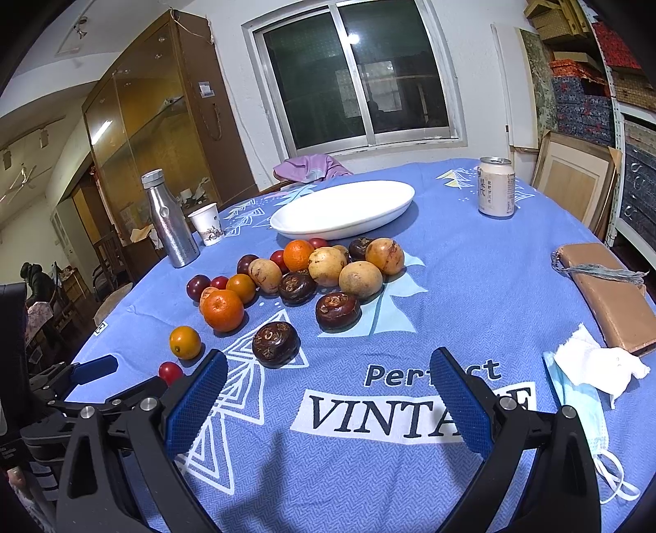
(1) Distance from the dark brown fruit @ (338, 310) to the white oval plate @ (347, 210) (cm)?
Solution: Just about 29 cm.
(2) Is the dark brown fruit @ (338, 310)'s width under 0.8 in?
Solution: No
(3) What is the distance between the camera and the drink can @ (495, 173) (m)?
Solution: The camera is 0.29 m from the drink can @ (495, 173).
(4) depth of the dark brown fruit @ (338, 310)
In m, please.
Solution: Roughly 0.23 m.
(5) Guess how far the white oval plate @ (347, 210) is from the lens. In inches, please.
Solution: Maybe 19 in.
